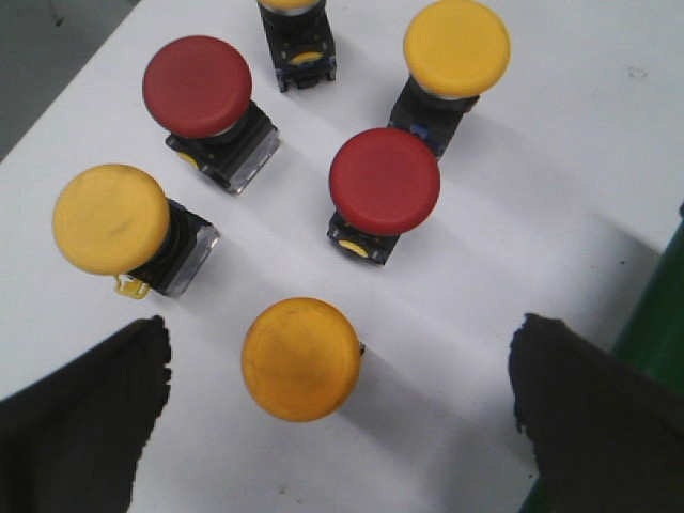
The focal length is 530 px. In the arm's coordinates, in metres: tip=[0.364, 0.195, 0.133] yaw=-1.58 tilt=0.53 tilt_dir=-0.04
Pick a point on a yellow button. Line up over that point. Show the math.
Yellow button: at (302, 347)
Going straight down, the gripper lands at: (333, 367)
Offset right in the image ≈ -0.010 m
Offset up in the image ≈ 0.005 m
Image right, in the arm's axes = (cos(yaw), sin(yaw)) = (cos(-1.58), sin(-1.58)) = (-0.009, -1.000)
Image up, in the arm's axes = (-sin(yaw), cos(yaw)) = (1.000, -0.009)
Move = offset right · image right + offset up · image up = -0.010 · (-0.009, -1.000) + 0.005 · (1.000, -0.009) = (0.005, 0.010) m
Goal = tip + move = (0.364, 0.195) + (0.005, 0.010) = (0.369, 0.205) m
Length of the move = √(0.005² + 0.010²) = 0.011 m
Lined up already (within 0.02 m)? 0.011 < 0.02, so yes
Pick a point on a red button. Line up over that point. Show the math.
Red button: at (198, 79)
Going straight down, the gripper lands at: (333, 367)
Offset right in the image ≈ -0.050 m
Offset up in the image ≈ 0.096 m
Image right, in the arm's axes = (cos(yaw), sin(yaw)) = (cos(-1.58), sin(-1.58)) = (-0.009, -1.000)
Image up, in the arm's axes = (-sin(yaw), cos(yaw)) = (1.000, -0.009)
Move = offset right · image right + offset up · image up = -0.050 · (-0.009, -1.000) + 0.096 · (1.000, -0.009) = (0.096, 0.049) m
Goal = tip + move = (0.364, 0.195) + (0.096, 0.049) = (0.460, 0.244) m
Length of the move = √(0.096² + 0.049²) = 0.108 m
Lined up already (within 0.02 m)? 0.108 ≥ 0.02, so no
